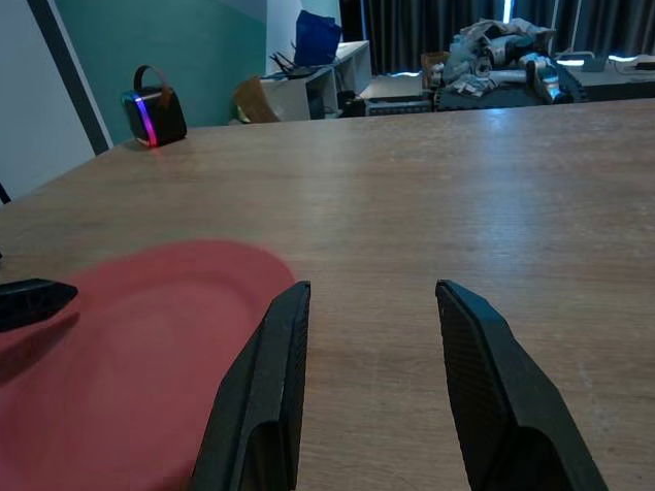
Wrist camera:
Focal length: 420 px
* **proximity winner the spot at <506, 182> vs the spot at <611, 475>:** spot at <611, 475>
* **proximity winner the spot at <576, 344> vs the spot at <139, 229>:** spot at <576, 344>
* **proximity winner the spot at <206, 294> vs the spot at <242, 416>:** spot at <242, 416>
